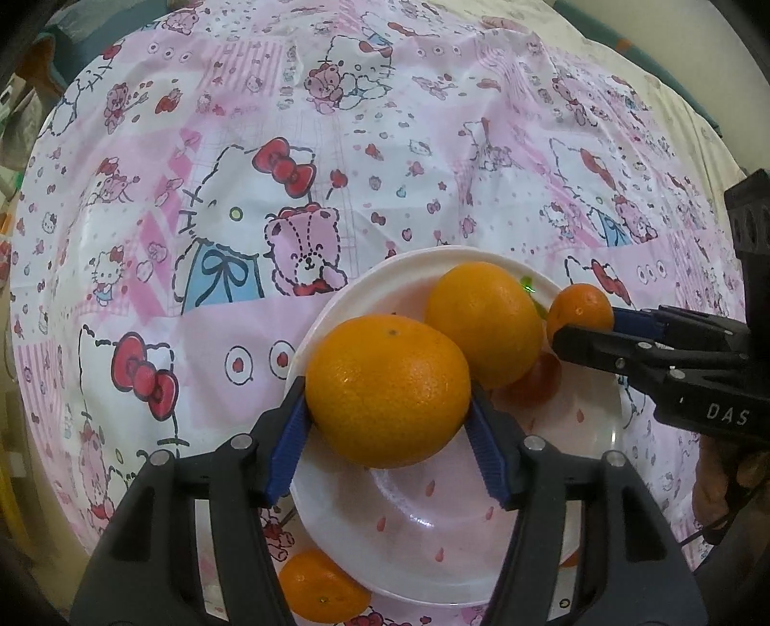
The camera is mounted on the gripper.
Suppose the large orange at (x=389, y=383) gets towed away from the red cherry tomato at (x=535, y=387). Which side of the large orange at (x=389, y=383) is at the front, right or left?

left

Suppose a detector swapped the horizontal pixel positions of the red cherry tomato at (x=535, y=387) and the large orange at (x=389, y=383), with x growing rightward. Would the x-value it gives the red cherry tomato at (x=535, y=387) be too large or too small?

too small

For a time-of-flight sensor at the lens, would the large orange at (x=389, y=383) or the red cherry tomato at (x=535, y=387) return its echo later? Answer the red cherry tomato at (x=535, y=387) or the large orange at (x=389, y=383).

the red cherry tomato

